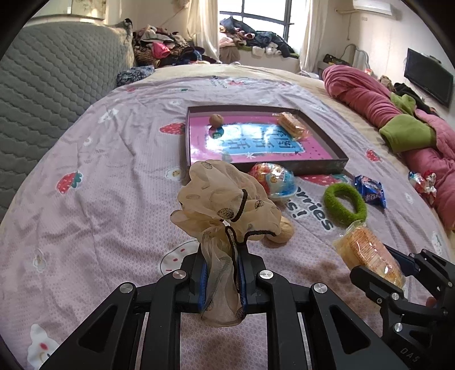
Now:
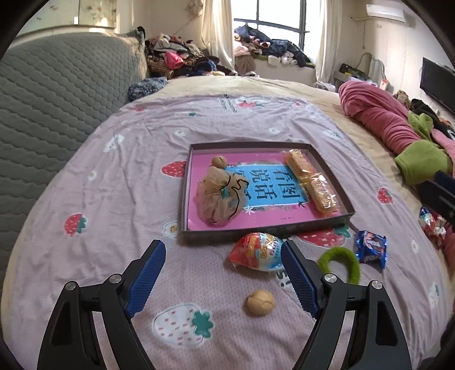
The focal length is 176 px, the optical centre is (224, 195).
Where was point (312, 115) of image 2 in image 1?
[298, 93]
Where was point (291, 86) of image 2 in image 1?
[276, 72]
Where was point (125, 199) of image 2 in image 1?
[124, 154]
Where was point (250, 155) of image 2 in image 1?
[244, 117]
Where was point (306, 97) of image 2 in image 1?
[291, 81]
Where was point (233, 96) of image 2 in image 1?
[222, 77]
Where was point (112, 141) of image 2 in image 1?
[106, 115]
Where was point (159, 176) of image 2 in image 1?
[158, 134]
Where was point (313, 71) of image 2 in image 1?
[297, 61]
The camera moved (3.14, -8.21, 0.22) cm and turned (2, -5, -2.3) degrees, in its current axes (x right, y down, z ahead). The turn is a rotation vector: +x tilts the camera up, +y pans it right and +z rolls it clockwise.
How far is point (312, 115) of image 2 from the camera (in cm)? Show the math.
Match in image 1: (298, 93)
Lens distortion: too large to triangulate
Estimated depth ≈ 61.2 cm
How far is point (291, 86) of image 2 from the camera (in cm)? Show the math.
Match in image 1: (276, 72)
Lens distortion: too large to triangulate
Estimated depth ≈ 113.0 cm
